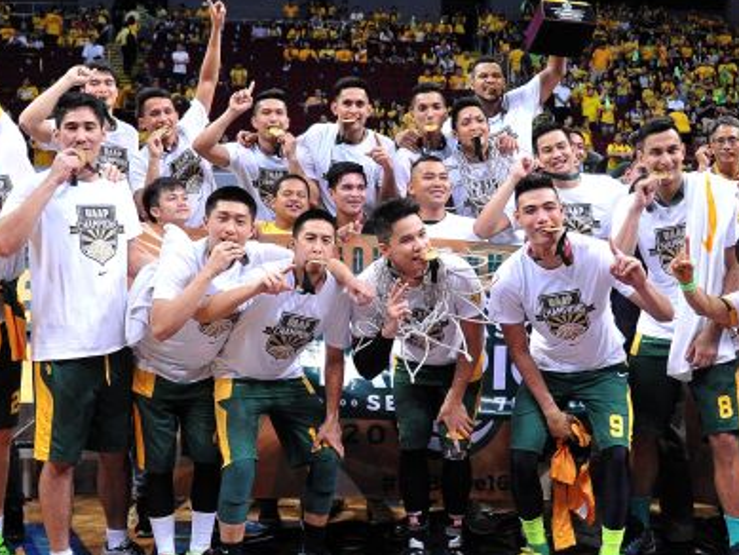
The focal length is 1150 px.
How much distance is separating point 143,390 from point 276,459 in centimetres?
115

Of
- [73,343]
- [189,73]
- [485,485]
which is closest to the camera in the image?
[73,343]

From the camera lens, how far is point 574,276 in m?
5.19

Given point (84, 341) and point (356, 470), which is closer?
point (84, 341)

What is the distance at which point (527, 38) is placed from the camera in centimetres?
694

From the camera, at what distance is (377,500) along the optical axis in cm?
632

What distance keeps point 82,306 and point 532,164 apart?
85.9 inches

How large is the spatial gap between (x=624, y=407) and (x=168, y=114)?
315 cm

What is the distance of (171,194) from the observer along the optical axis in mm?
5527

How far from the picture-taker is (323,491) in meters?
5.32

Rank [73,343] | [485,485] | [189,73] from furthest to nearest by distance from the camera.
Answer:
1. [189,73]
2. [485,485]
3. [73,343]

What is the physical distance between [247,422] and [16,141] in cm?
168

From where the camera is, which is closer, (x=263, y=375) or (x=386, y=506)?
(x=263, y=375)

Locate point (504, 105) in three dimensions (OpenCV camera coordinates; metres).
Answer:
(0.82, -1.04, 6.96)

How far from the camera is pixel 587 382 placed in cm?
531

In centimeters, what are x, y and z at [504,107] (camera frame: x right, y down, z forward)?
(82, -103, 695)

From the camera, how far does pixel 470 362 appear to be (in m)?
5.34

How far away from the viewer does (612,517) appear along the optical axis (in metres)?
5.04

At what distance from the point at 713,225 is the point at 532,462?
1.46 metres

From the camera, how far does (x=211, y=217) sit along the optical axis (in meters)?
5.06

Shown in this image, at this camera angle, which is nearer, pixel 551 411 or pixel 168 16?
pixel 551 411

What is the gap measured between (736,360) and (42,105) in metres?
3.71

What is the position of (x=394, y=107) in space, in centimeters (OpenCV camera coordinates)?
(50, -344, 2328)
